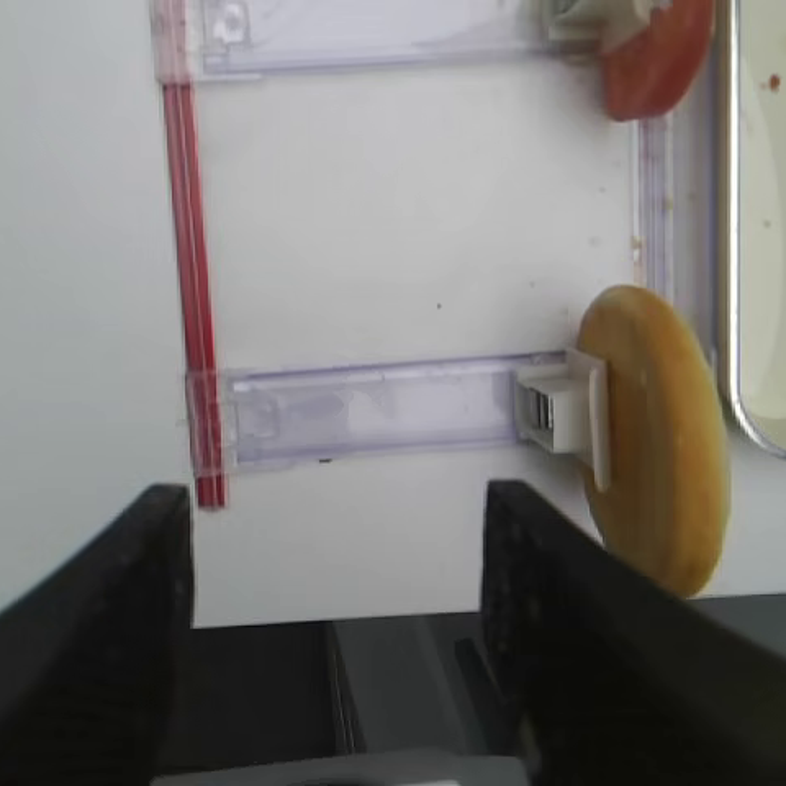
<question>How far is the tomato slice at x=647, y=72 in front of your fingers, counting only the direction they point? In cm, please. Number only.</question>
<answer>15</answer>
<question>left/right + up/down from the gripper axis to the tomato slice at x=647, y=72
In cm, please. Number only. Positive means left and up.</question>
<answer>-9, 6</answer>
